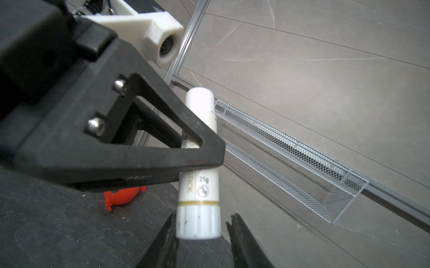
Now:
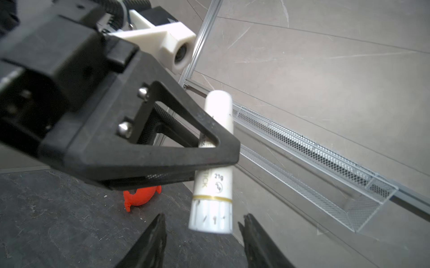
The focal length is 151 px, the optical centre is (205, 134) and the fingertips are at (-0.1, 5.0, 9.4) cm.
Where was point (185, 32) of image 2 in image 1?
[171, 23]
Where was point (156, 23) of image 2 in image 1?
[141, 10]
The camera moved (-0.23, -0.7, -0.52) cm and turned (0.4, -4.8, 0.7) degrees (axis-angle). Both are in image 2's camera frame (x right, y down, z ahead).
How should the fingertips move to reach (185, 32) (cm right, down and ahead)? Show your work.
Match in image 1: (171, 23)
Lens distortion: small
Corrected for the turn = (171, 23) rotated by (-0.4, 4.8, -0.7) degrees = (183, 27)
Shift in y = 27 - 32 = -5 px, too small to triangulate
Depth: about 13.3 cm
Right of the camera: about -1.8 cm
Down from the camera: about -8.5 cm
Offset = (right, down, depth) - fingertips = (-1.8, -8.5, 13.3) - (-0.1, 5.0, 9.4) = (-1.7, -13.5, 3.9) cm
Is that point where the fingertips would close? no
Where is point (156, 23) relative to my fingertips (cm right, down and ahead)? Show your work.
Match in image 1: (141, 10)
Lens distortion: small
Corrected for the turn = (141, 10) rotated by (-0.4, 4.8, -0.7) degrees = (154, 16)
Shift in y = 16 - 23 = -7 px, too small to triangulate
Depth: about 12.4 cm
Right of the camera: about -4.0 cm
Down from the camera: about -8.6 cm
Offset = (right, down, depth) - fingertips = (-4.0, -8.6, 12.4) - (-0.1, 5.0, 9.4) = (-3.9, -13.6, 3.0) cm
Is that point where the fingertips would close? no
